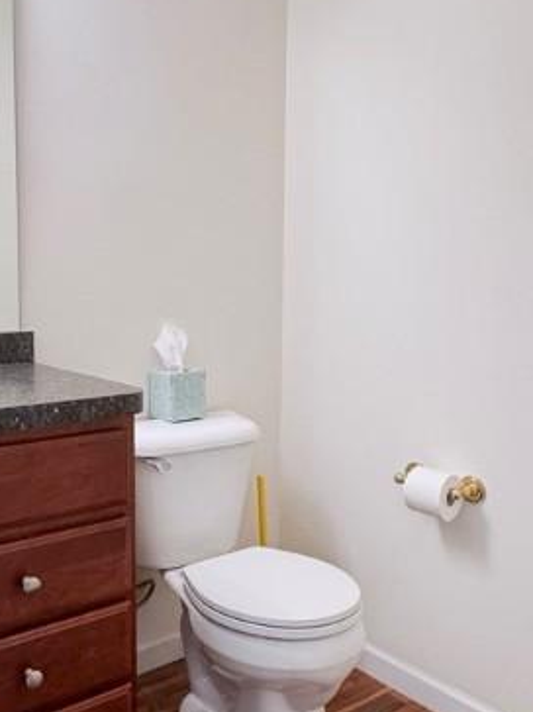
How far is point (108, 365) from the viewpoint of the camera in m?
1.84

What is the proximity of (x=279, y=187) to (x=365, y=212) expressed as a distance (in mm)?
319

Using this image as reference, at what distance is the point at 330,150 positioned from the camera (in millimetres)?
2081

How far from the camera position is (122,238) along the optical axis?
1833 mm

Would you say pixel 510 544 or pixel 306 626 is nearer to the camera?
pixel 306 626

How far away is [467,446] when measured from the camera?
183cm

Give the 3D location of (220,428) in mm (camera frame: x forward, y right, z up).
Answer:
(1747, -118, -174)

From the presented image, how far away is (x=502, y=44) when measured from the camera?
66.5 inches

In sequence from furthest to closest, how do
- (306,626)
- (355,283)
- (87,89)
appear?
(355,283) > (87,89) > (306,626)

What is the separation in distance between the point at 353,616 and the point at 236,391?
795 mm

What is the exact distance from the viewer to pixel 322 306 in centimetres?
214

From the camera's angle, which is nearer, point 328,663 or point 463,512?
point 328,663

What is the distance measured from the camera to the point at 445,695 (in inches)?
75.5

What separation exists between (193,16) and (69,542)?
1426 millimetres

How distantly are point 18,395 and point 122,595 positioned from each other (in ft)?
1.34

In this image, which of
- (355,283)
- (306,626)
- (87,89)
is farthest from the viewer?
(355,283)

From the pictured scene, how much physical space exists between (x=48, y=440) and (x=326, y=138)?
131 cm

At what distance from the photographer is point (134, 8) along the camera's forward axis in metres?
1.79

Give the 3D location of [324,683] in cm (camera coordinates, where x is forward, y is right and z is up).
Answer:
(149, 11, -66)

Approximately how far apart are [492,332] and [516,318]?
64 millimetres

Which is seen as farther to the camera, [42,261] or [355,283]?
[355,283]

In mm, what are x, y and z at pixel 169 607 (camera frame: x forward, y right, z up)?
(2037, -282, -710)

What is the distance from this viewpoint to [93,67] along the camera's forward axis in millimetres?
1731
